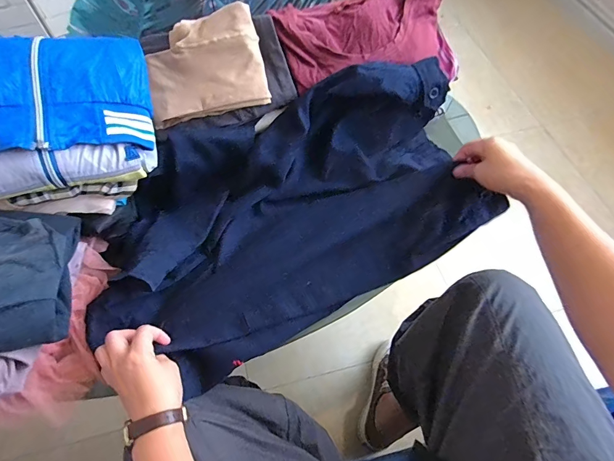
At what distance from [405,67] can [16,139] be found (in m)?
0.545

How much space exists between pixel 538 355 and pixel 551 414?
0.238 feet

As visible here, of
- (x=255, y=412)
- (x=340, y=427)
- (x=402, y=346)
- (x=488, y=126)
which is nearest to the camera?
(x=255, y=412)

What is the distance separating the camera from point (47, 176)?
0.395 m

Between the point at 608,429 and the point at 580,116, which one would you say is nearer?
the point at 608,429

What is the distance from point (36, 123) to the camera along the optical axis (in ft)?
1.269

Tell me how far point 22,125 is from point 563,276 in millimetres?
660

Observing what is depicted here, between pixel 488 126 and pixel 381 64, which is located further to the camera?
pixel 488 126

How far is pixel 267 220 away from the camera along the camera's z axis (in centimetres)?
57.6

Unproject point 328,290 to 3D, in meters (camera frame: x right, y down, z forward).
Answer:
(0.030, 0.090, 0.523)

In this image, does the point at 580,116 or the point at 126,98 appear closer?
the point at 126,98

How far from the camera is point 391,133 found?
0.628 m

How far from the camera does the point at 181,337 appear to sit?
457 mm

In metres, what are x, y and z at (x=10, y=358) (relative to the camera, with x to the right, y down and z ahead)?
(-0.342, 0.147, 0.372)

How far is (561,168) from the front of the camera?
131.6 cm

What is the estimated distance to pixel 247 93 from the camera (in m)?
0.536

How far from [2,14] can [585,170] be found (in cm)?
173.9

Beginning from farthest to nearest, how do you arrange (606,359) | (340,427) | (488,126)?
(488,126)
(340,427)
(606,359)

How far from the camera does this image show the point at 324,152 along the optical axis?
1.952 feet

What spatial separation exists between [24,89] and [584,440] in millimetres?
782

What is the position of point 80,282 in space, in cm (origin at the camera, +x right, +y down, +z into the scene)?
(-33.7, 7.6, 48.8)

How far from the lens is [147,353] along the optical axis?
0.392 m

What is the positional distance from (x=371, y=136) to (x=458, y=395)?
419 mm
